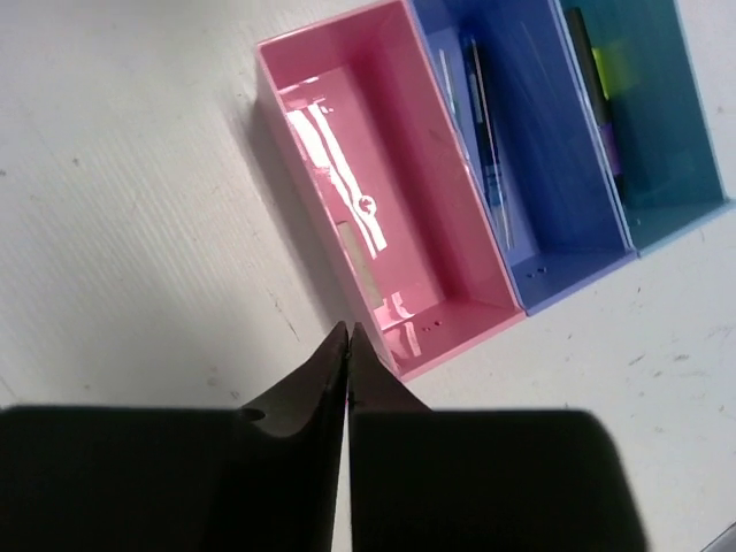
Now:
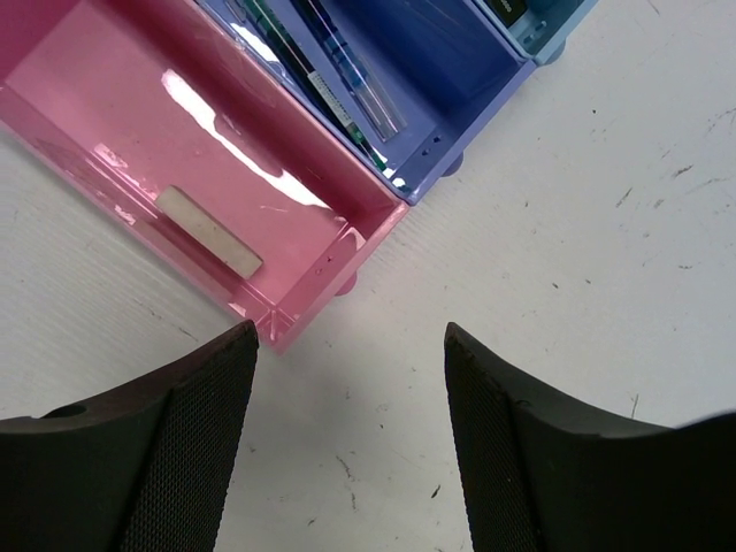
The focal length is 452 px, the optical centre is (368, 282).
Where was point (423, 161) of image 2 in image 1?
[528, 282]
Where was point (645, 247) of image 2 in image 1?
[637, 403]
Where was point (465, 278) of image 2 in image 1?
[507, 373]
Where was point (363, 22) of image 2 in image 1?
[516, 164]
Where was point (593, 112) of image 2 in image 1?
[638, 290]
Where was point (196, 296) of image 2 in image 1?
[315, 305]
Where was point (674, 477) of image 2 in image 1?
on the gripper
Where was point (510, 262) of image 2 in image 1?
[542, 374]
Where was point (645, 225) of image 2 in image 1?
[643, 387]
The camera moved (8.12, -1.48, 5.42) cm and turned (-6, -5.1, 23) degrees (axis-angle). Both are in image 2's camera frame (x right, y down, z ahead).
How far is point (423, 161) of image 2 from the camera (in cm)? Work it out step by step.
Match in image 1: (528, 282)
Lens distortion: small
With the camera's turn undone = (528, 282) rotated by (6, 5.1, -23) degrees = (553, 161)
Parallax in x = 553 - 423 = 130 px
Pixels from centre = 553 - 368 = 185 px
Depth = (focal length · move right - pixels from centre · move ahead) / parallax = (452 · 8.12 - 185 · 5.42) / 130 = (3670.24 - 1002.7) / 130 = 2667.54 / 130 = 20.5 cm
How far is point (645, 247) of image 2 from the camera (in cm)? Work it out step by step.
Match in image 1: (637, 403)
Lens distortion: small
With the camera's turn undone = (637, 403) rotated by (6, 5.1, -23) degrees = (709, 233)
Parallax in x = 709 - 645 = 64 px
Pixels from centre = 709 - 368 = 341 px
Depth = (focal length · move right - pixels from centre · move ahead) / parallax = (452 · 8.12 - 341 · 5.42) / 64 = (3670.24 - 1848.22) / 64 = 1822.02 / 64 = 28.5 cm
